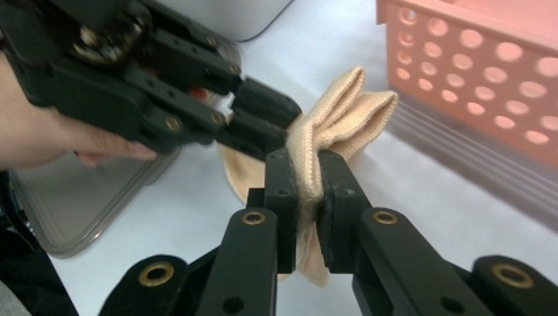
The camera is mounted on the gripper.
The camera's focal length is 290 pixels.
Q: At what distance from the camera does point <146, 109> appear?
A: 12.9 centimeters or so.
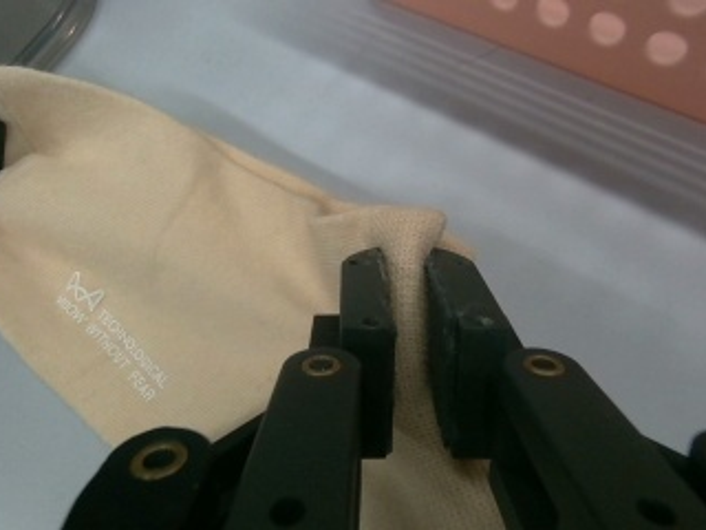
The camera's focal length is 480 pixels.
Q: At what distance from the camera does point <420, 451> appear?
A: 8.8 centimeters or so.
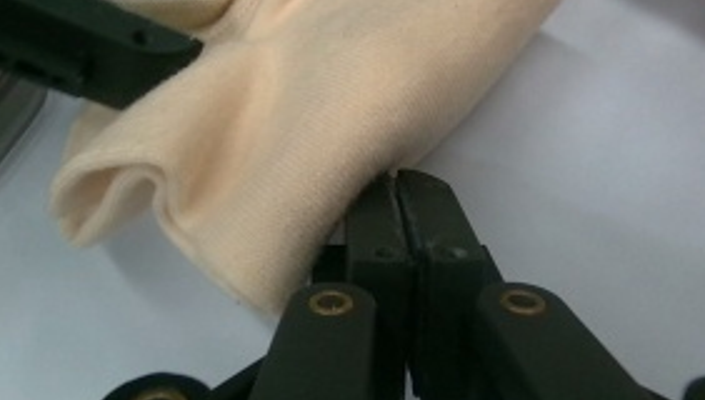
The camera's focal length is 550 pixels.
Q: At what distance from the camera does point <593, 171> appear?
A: 10.4 centimeters or so.
